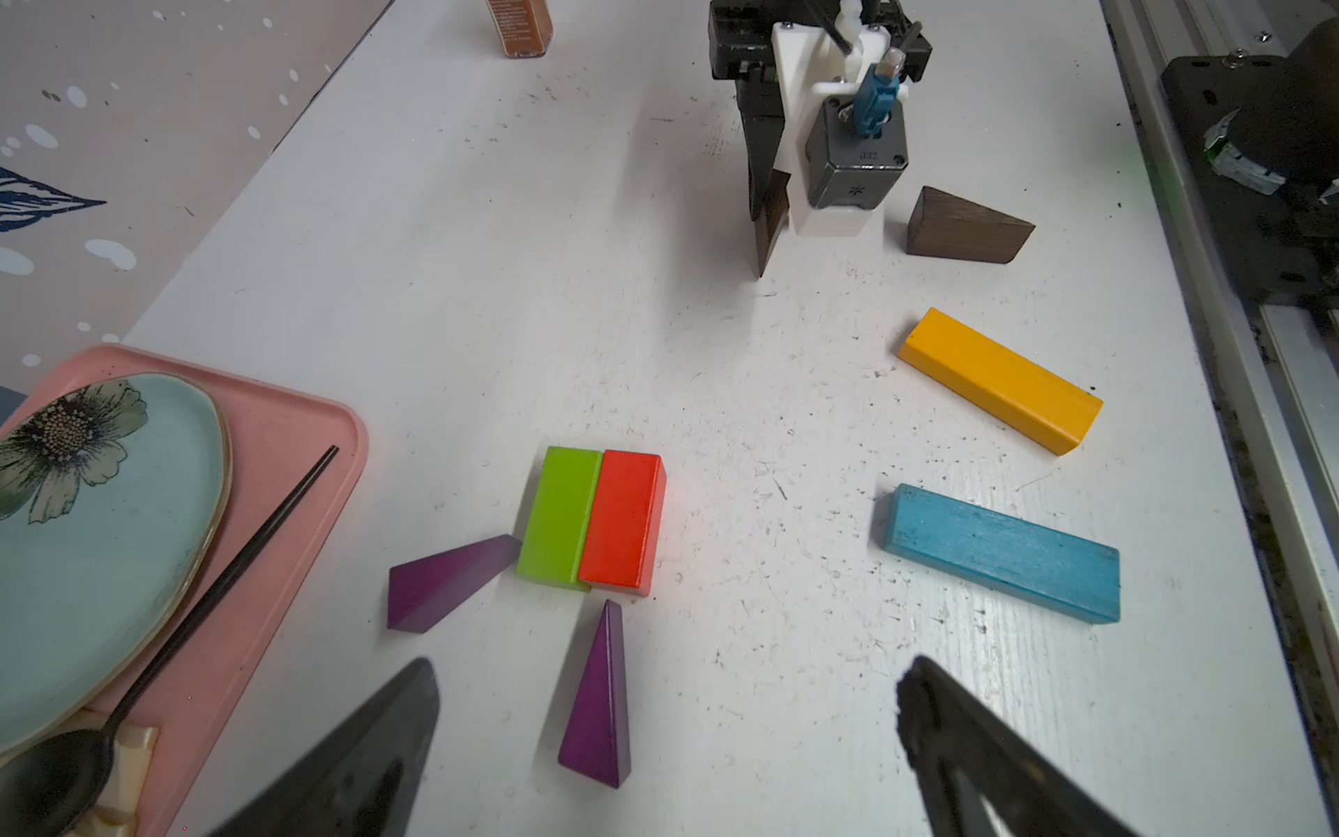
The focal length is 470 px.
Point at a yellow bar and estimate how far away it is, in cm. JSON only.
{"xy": [1002, 381], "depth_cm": 24.2}
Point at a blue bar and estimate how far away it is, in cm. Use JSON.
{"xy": [1002, 556], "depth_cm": 20.8}
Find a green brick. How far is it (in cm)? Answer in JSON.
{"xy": [559, 514], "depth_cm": 22.5}
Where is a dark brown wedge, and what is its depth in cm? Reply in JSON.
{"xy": [768, 231], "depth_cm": 29.2}
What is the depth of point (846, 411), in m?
0.261
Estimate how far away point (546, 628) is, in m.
0.232
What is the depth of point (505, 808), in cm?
20.3
